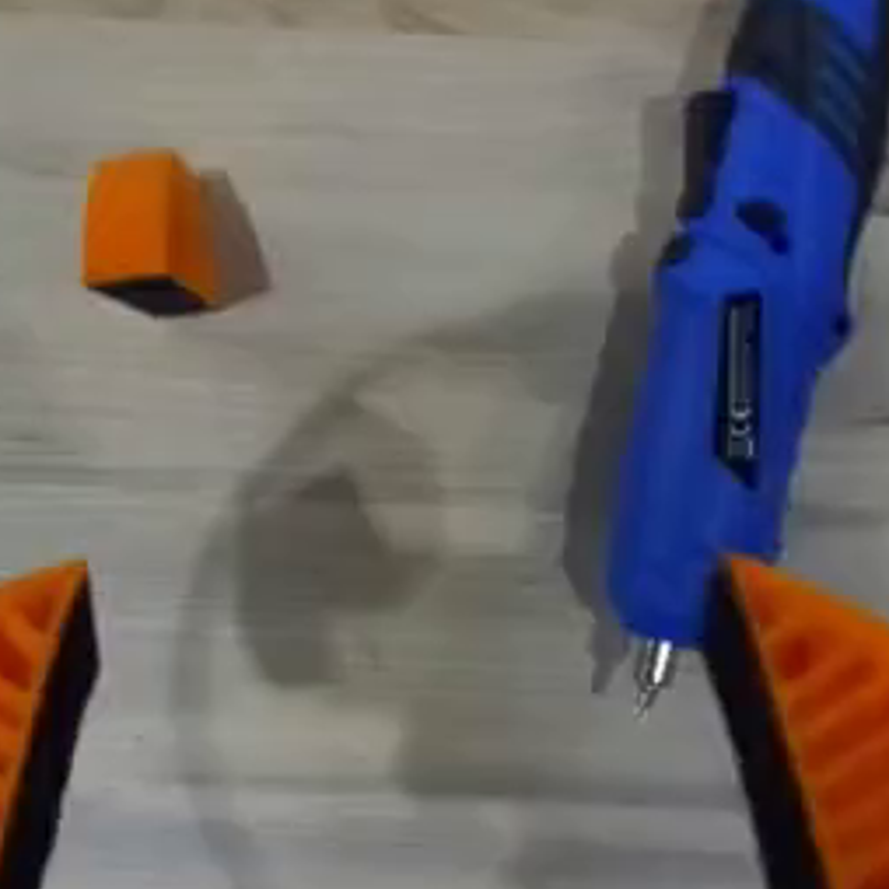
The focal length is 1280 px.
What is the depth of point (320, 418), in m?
0.382
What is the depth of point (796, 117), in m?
0.337
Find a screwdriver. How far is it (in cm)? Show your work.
Pixel: (747, 274)
Opposite edges: (651, 282), (847, 321)
Size in the image = sqrt((847 - 651)^2 + (321 - 282)^2) = 200 px
Real size: about 5.4 cm
Distance from the camera = focal length * real size / size in the image = 1280 * 5.4 / 200 = 34.6 cm
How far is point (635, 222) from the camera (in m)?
0.376
